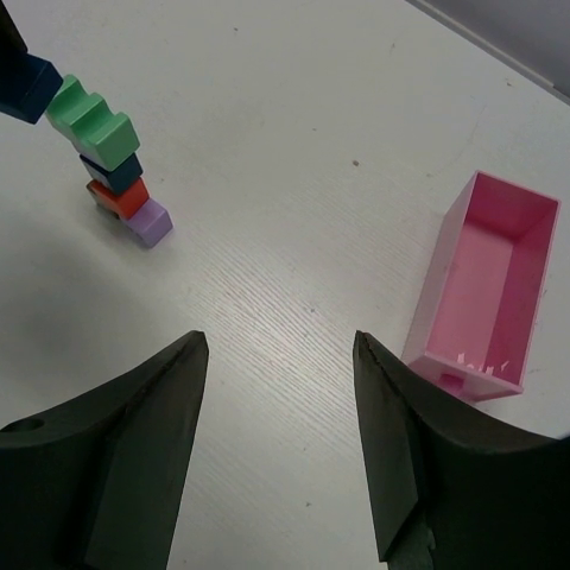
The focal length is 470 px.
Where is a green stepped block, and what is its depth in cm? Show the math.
Pixel: (102, 135)
Endpoints: (76, 147), (107, 105)
Span in pixels = √((107 - 76)² + (147 - 105)²) = 52 px
Actual span ≈ 3.5 cm
Distance from the camera = focal length · actual span / span in pixels = 470 · 3.5 / 52 = 31.6 cm
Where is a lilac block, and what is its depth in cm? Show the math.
Pixel: (150, 225)
Endpoints: (136, 234), (164, 208)
Span in pixels = √((164 - 136)² + (234 - 208)²) = 38 px
Actual span ≈ 3.2 cm
Distance from the camera = focal length · actual span / span in pixels = 470 · 3.2 / 38 = 39.6 cm
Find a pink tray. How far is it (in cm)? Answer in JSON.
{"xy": [469, 339], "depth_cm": 40.8}
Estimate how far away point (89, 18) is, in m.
0.498
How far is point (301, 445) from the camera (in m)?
0.371
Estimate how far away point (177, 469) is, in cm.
11.6
